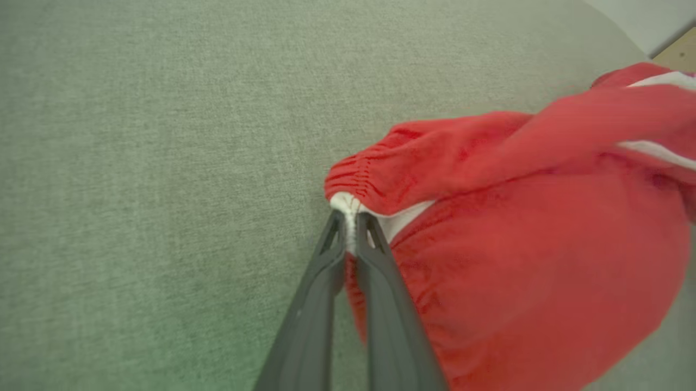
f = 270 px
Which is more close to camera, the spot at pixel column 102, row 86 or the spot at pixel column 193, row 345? spot at pixel column 193, row 345
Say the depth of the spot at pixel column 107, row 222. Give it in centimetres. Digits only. 10.1
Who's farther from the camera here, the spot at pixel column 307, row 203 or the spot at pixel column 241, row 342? spot at pixel column 307, row 203
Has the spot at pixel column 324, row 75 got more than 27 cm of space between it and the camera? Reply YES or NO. NO
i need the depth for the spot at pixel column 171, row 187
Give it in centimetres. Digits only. 11.2
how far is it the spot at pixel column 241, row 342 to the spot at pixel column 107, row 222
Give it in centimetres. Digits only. 7.1
